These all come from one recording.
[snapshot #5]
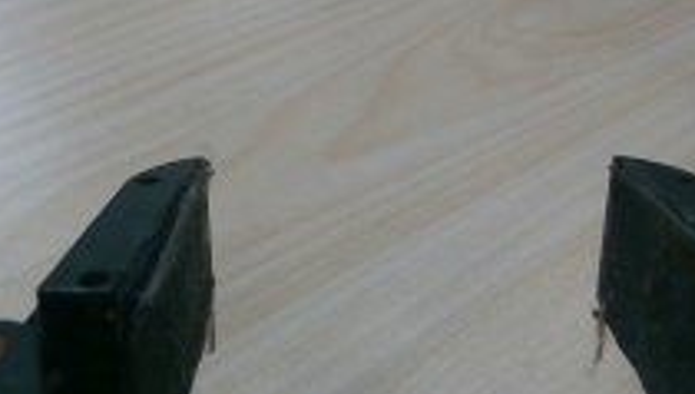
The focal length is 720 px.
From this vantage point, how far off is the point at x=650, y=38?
About 9.0 inches.
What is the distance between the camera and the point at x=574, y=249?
About 6.4 inches.
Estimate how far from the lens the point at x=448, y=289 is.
About 6.0 inches.
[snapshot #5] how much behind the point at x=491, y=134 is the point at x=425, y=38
About 1.3 inches.
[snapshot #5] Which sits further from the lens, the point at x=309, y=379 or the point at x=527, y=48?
The point at x=527, y=48.
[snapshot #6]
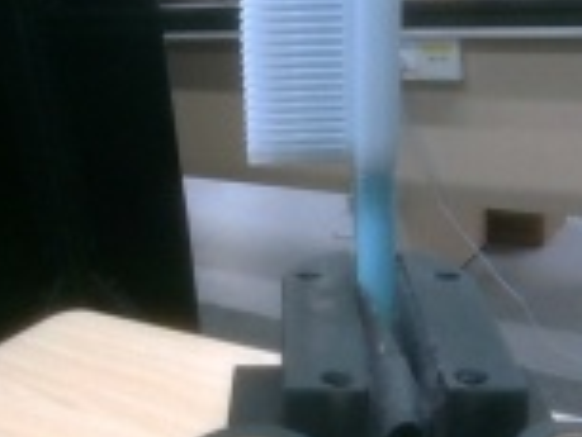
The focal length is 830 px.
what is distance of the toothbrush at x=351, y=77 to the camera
About 3.7 inches.
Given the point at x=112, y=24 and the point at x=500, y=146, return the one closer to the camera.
The point at x=112, y=24.
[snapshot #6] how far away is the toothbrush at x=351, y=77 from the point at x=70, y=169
About 59.3 inches.
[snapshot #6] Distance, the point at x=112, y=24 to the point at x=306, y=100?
About 53.4 inches.
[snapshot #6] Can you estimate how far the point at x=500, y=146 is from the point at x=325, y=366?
About 63.6 inches.
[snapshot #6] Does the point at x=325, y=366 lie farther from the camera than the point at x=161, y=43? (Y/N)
N.
